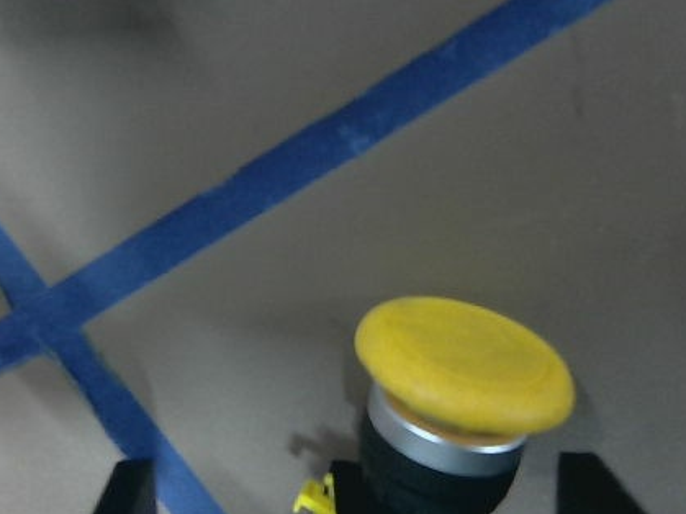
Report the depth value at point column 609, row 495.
134 millimeters.
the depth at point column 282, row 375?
167 millimeters.
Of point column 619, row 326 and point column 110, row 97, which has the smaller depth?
Point column 110, row 97.
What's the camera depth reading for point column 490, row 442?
143 millimeters.
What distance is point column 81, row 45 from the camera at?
142 millimeters.
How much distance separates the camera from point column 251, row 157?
152 millimeters.
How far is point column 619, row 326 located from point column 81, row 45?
126 millimeters.
